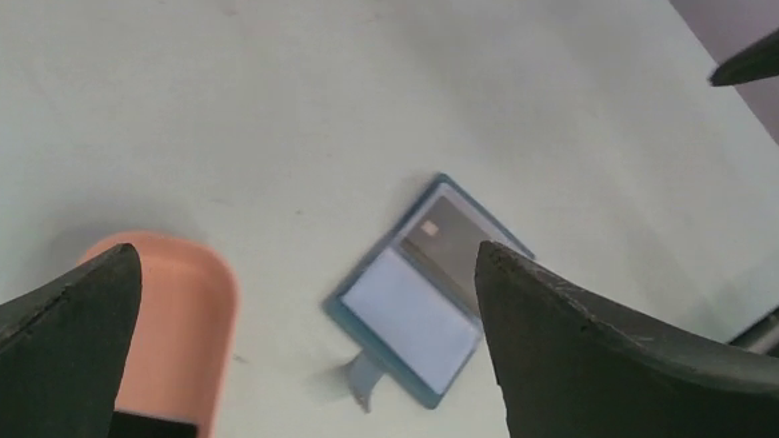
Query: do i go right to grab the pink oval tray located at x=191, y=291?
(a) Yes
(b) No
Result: b
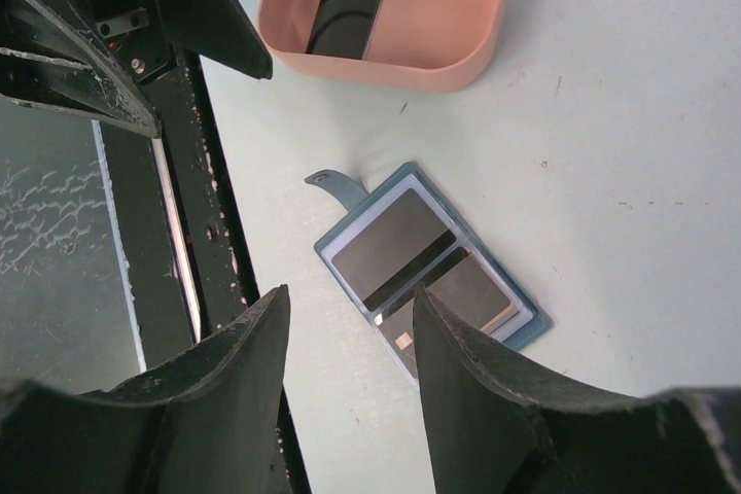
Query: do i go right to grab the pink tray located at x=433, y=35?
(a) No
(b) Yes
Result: b
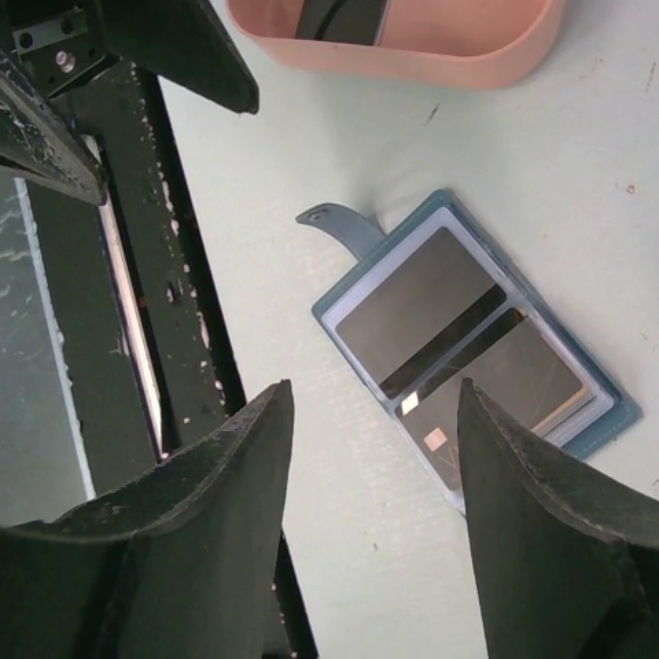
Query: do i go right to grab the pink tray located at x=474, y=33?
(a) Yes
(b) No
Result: a
